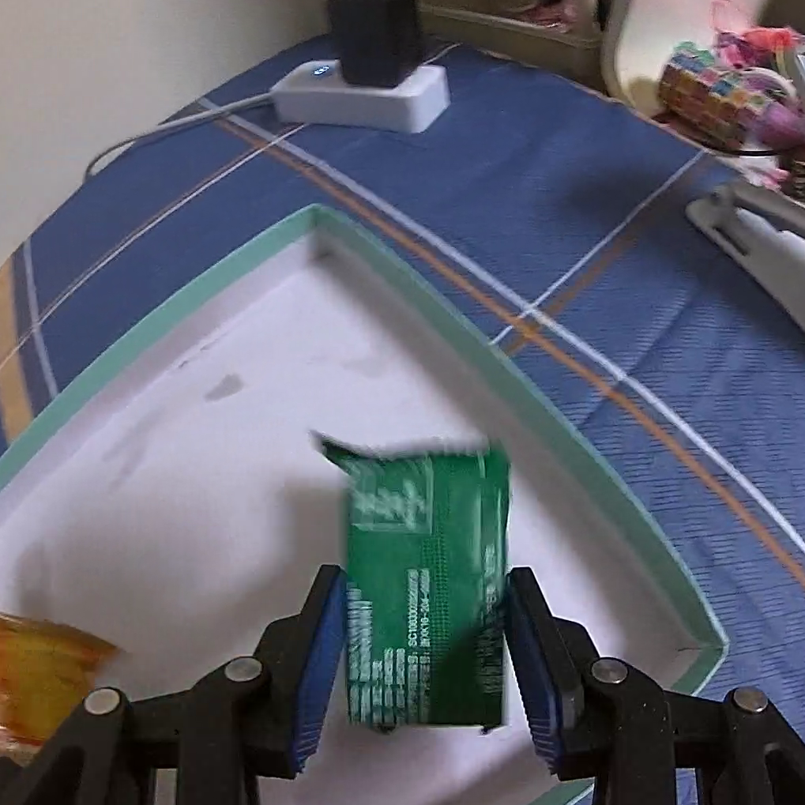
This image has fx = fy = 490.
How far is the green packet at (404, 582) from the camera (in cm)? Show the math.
Physical span ~ 3.6 cm
Edge pixels: (347, 582), (505, 582)
Span in pixels = 505 - 347 = 158 px
Distance = focal length * physical span / span in pixels = 490 * 3.6 / 158 = 11.2 cm
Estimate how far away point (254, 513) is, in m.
0.17
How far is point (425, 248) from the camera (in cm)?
21.2
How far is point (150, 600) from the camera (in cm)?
16.6
